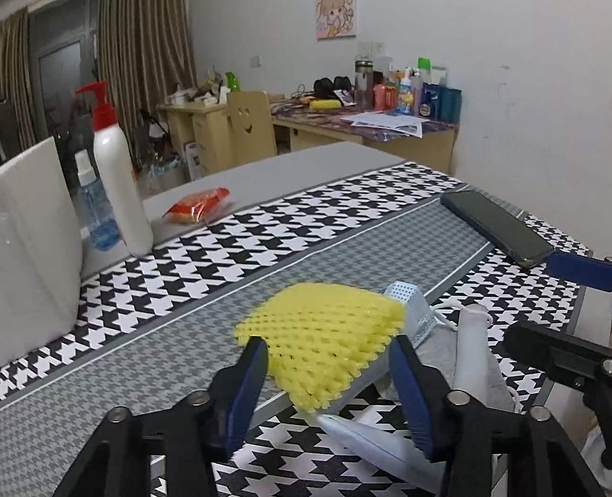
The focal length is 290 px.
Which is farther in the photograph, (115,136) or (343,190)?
(343,190)

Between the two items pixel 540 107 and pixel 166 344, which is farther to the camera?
pixel 540 107

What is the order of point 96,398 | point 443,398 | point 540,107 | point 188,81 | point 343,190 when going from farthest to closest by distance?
point 188,81, point 540,107, point 343,190, point 96,398, point 443,398

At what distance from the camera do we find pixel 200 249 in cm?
29.5

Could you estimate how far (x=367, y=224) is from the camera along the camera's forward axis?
321 mm

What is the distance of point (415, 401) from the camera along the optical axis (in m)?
0.077

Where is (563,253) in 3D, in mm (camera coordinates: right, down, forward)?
(165, 0, 132)

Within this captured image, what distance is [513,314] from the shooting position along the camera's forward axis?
0.197 m

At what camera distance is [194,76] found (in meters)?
2.988

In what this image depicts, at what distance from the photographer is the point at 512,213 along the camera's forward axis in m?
0.346

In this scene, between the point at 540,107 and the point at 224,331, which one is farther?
the point at 540,107

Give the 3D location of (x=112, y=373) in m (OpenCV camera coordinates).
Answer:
(-0.151, 0.092, 0.170)

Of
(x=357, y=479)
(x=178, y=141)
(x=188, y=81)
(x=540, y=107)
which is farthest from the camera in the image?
(x=188, y=81)

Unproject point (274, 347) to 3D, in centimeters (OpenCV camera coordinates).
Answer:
(-1.7, 5.0, 14.1)

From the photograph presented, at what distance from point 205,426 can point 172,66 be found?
391.3 cm

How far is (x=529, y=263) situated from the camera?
0.239 metres

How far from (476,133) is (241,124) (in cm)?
96.1

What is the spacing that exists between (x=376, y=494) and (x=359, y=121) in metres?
0.909

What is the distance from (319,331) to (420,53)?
4.180 ft

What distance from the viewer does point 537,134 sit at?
2.350ft

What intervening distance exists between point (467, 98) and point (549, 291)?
99.0cm

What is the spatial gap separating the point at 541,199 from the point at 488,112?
380 millimetres

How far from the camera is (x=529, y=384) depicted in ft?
0.470
